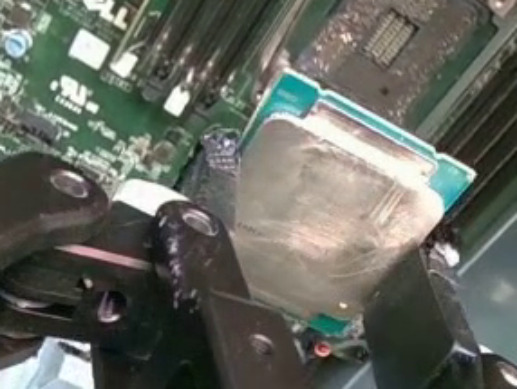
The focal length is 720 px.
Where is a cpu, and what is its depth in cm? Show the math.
Location: (337, 203)
Edges: (237, 161), (403, 252)
Apparent span = sqrt((403 - 237)**2 + (252 - 161)**2) = 189 px
True span ~ 4.0 cm
Depth = focal length * true span / apparent span = 720 * 4.0 / 189 = 15.2 cm
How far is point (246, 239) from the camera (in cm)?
14.9
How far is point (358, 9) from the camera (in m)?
0.27
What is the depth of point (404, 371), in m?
0.13
